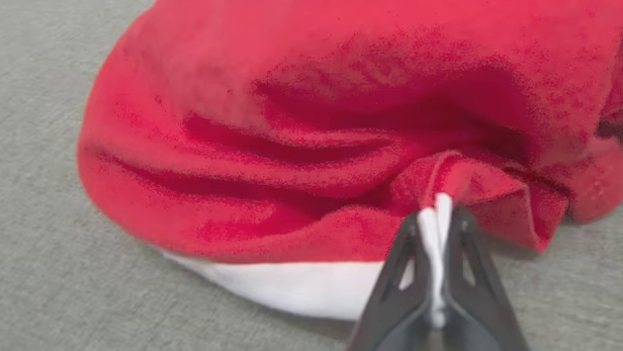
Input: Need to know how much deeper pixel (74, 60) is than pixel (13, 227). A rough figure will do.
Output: 83mm.
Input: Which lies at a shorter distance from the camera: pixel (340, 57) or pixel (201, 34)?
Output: Pixel (340, 57).
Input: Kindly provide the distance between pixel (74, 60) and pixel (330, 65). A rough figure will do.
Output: 207mm.
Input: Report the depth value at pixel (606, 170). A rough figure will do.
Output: 112mm.
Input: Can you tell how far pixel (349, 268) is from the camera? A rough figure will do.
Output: 114mm.
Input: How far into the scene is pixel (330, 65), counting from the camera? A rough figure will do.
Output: 93mm.
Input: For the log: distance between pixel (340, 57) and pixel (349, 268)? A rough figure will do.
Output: 49mm.
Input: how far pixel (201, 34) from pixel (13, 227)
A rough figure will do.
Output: 100mm.
